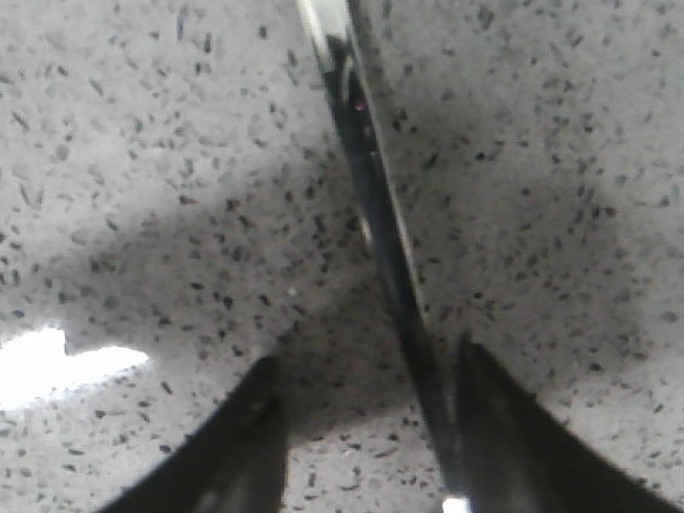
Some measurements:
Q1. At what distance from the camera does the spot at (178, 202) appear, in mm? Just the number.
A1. 116

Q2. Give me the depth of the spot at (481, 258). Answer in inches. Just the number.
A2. 4.8

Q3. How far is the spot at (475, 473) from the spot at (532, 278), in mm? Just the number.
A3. 42

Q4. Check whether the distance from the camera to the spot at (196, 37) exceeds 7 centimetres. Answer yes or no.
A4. Yes

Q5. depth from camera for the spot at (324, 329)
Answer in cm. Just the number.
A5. 12.4

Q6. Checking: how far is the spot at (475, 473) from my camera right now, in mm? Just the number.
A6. 103

